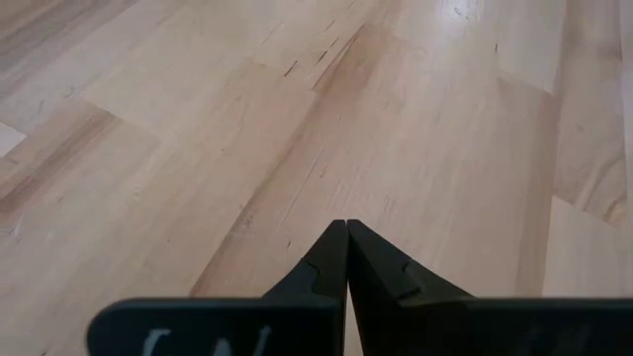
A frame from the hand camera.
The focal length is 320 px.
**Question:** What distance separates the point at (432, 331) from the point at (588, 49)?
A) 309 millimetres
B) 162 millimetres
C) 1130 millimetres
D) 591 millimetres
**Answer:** A

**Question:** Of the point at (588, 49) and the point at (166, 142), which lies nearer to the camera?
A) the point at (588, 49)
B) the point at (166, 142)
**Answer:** B

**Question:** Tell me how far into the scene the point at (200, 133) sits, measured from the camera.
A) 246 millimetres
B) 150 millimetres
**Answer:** B

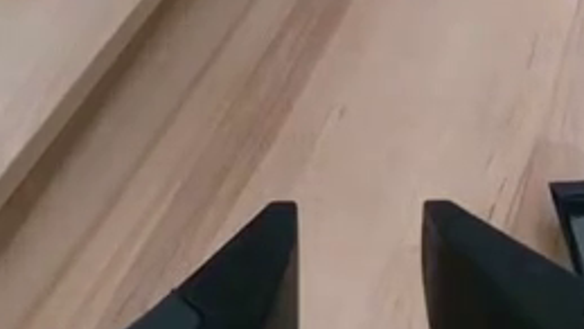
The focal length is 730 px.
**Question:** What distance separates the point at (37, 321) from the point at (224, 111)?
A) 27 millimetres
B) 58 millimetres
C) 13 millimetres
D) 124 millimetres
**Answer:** D

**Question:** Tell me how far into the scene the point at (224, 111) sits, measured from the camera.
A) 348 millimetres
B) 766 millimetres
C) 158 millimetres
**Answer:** A

